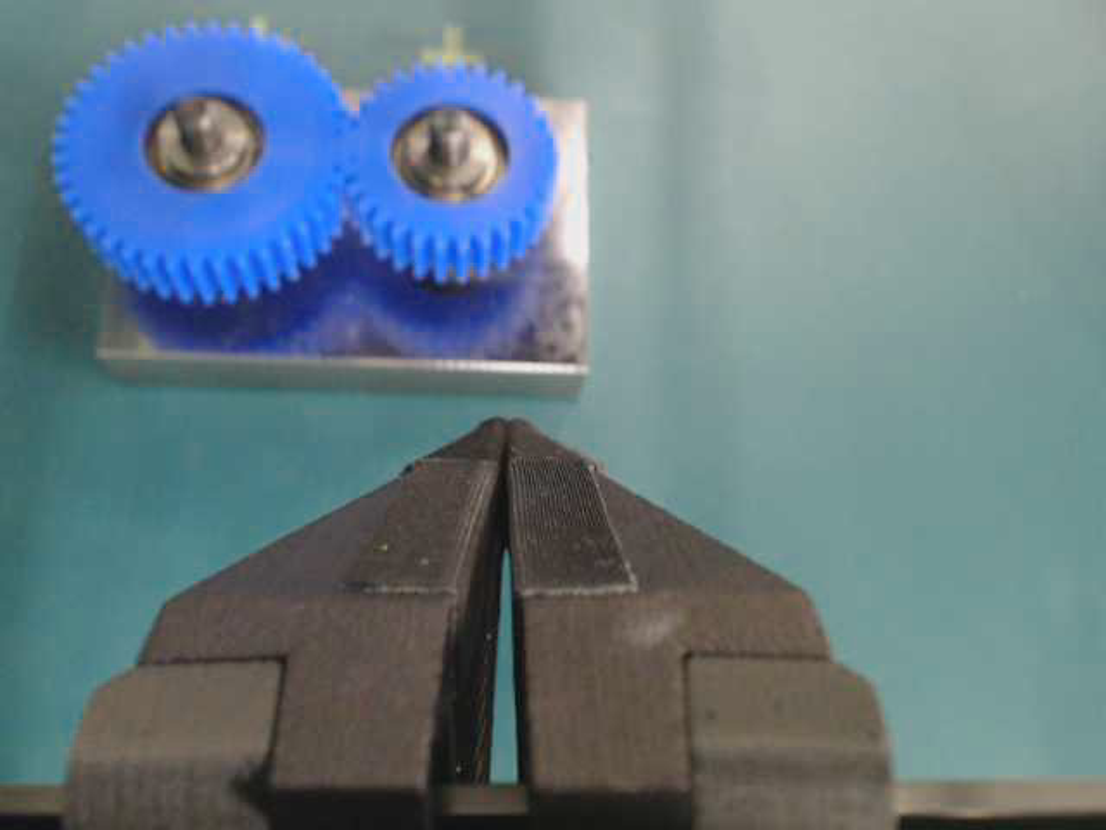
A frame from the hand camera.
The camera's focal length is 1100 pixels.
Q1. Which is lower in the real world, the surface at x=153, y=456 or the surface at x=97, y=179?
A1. the surface at x=153, y=456

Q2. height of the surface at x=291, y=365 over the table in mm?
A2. 17 mm

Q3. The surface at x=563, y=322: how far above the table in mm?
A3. 19 mm

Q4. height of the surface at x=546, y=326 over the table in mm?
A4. 19 mm

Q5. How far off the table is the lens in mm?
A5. 324 mm

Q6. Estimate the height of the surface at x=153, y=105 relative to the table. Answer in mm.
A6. 62 mm

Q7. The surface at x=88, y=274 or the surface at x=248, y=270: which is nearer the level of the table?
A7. the surface at x=88, y=274

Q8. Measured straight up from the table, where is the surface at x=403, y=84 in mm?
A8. 61 mm

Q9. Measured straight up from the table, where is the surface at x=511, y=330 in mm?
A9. 19 mm

